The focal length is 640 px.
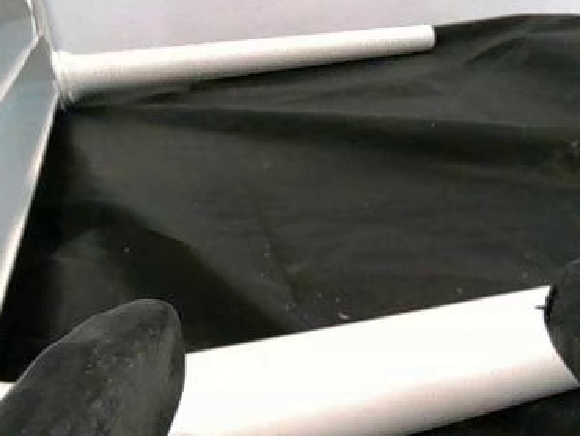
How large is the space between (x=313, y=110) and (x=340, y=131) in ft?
0.140

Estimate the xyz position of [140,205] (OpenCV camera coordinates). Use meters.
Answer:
(-0.086, -0.007, 0.374)

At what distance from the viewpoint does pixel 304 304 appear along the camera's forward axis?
0.261 m

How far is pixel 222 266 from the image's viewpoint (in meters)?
0.296

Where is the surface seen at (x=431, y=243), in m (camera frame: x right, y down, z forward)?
(0.068, 0.012, 0.304)

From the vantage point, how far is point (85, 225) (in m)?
0.352

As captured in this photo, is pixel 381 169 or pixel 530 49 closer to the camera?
pixel 381 169

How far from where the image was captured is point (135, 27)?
0.733 metres

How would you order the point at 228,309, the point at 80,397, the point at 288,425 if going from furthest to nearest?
the point at 228,309 → the point at 288,425 → the point at 80,397

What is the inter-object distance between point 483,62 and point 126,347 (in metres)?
0.582

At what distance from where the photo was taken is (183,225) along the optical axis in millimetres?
343

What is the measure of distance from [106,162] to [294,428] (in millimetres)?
324

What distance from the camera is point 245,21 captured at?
76.0cm

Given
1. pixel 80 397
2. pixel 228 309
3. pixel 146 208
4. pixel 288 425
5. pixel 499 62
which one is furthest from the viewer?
pixel 499 62

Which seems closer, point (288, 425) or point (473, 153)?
point (288, 425)

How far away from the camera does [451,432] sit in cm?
18.8

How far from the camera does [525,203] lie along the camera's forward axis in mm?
336

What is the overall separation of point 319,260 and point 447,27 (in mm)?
496

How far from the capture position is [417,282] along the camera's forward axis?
27.1 centimetres

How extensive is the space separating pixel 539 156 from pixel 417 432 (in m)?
0.249

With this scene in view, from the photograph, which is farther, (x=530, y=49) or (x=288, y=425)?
(x=530, y=49)

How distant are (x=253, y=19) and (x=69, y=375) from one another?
2.407 feet

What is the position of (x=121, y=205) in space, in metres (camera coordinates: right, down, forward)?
(-0.097, -0.007, 0.376)
